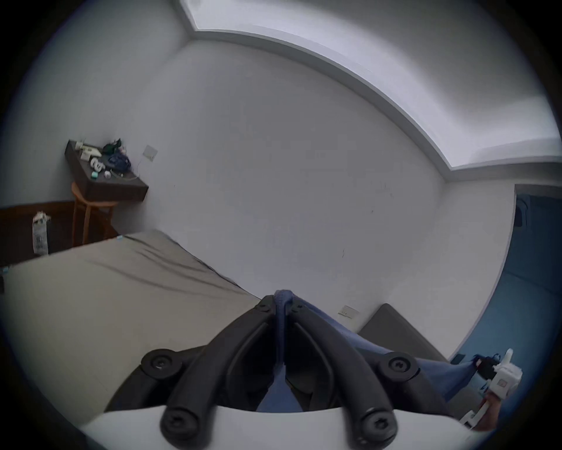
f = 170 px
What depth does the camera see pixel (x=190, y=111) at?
That's 103.6 centimeters.
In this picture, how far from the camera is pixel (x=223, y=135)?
The depth is 107.1 centimeters.
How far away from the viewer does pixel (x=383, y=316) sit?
The depth is 109.8 centimeters.
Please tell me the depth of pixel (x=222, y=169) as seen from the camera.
Depth: 110.0 centimeters.
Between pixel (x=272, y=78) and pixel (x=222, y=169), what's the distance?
They're about 88.4 centimeters apart.
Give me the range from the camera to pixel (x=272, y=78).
101.4 centimeters or so.
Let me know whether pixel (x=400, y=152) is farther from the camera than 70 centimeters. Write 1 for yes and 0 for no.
1
